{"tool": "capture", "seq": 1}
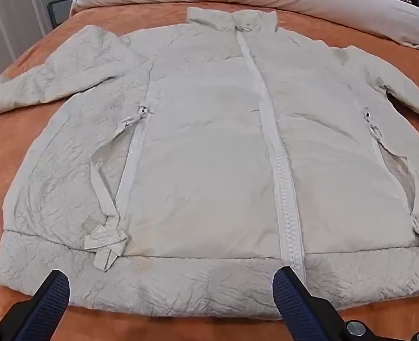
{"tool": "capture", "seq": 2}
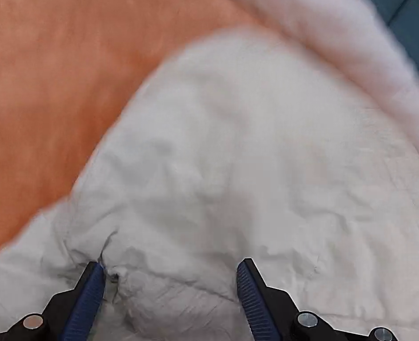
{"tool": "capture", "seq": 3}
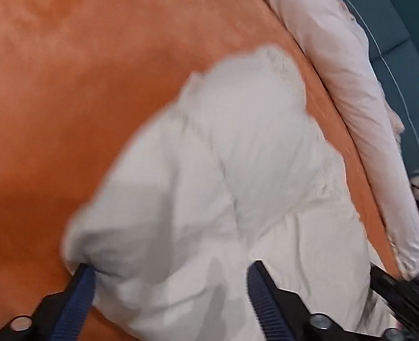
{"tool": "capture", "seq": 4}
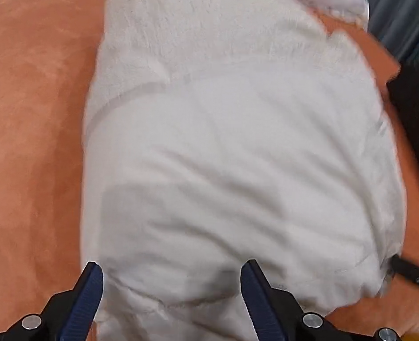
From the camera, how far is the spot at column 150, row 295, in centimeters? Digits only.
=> 11.7
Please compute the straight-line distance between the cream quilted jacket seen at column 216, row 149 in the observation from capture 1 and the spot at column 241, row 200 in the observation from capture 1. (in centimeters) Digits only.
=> 7.0
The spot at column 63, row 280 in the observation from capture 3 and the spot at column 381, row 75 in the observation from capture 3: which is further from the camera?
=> spot at column 381, row 75 in the observation from capture 3
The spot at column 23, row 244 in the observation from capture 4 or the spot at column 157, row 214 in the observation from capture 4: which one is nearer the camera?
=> spot at column 157, row 214 in the observation from capture 4
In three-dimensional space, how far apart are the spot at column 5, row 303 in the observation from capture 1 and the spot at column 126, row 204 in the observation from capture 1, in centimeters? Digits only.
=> 15.4
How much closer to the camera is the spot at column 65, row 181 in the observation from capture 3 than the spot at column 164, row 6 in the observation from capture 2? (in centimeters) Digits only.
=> 19.4
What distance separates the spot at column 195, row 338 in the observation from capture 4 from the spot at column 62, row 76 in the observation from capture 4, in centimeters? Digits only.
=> 32.7
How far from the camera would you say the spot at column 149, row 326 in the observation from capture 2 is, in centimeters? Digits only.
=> 10.6
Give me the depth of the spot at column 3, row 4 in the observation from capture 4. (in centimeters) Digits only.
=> 41.7
